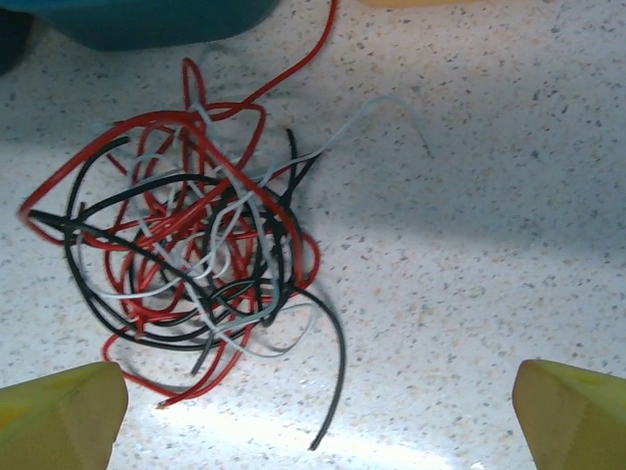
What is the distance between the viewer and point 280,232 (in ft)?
0.675

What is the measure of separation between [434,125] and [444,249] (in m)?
0.067

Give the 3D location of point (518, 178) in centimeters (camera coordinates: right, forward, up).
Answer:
(10.8, 20.4, 3.0)

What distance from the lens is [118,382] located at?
0.092 meters

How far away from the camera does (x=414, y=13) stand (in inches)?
8.51

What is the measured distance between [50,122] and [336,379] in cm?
23.5

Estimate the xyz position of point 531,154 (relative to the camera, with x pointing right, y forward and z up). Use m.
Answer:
(0.115, 0.203, 0.042)

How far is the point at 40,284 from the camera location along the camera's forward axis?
238 millimetres

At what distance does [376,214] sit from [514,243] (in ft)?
0.238

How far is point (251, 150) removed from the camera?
0.700 ft

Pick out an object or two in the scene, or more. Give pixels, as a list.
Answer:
- cables (187, 249)

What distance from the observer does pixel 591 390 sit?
0.073m

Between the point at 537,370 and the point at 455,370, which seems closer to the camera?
the point at 537,370

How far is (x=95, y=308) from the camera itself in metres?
0.191

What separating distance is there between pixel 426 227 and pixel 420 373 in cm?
7.7

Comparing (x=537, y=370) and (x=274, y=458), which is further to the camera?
(x=274, y=458)

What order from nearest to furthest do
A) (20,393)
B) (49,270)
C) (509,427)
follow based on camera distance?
(20,393)
(509,427)
(49,270)

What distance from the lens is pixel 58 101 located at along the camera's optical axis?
0.799 ft
